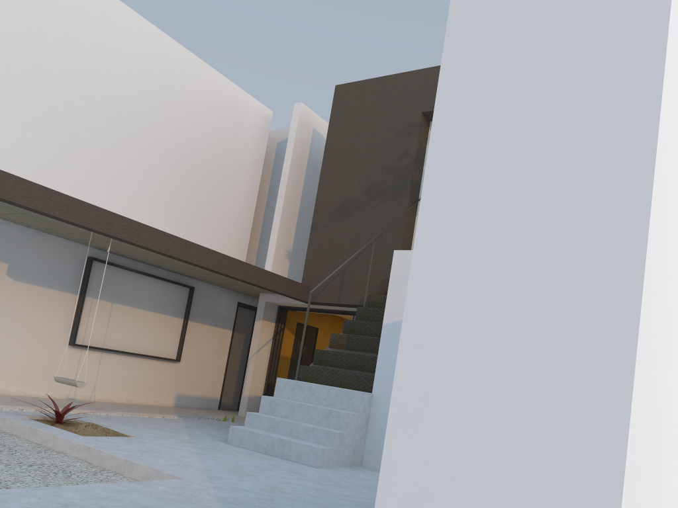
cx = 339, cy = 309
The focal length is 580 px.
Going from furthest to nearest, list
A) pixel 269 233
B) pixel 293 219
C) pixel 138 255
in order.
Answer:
pixel 269 233
pixel 293 219
pixel 138 255

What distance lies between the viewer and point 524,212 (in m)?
1.23

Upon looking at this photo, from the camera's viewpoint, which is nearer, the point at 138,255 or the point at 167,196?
the point at 138,255

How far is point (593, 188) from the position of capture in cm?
116

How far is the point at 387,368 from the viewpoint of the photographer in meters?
5.92

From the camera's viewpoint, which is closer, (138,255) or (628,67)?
(628,67)

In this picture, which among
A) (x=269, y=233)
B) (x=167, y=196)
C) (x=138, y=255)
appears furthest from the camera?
(x=269, y=233)

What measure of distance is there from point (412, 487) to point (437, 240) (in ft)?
1.80

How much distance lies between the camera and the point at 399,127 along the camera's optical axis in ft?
29.7

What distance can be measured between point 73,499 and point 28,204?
380cm

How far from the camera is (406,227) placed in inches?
343

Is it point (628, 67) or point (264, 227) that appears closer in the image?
point (628, 67)

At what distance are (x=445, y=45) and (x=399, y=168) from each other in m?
7.66

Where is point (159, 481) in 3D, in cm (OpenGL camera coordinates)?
(-112, -108, -365)

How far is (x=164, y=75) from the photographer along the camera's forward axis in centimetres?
925

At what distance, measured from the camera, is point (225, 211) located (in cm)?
1051

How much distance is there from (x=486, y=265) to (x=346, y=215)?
816 centimetres

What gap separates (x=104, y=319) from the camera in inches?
340

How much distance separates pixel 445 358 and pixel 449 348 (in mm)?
22

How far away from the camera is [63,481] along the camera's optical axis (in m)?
3.72

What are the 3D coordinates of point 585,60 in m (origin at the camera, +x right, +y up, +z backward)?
(0.51, 0.52, -1.22)

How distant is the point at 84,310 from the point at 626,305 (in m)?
8.39

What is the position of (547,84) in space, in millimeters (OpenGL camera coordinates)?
(447, 484, -1256)
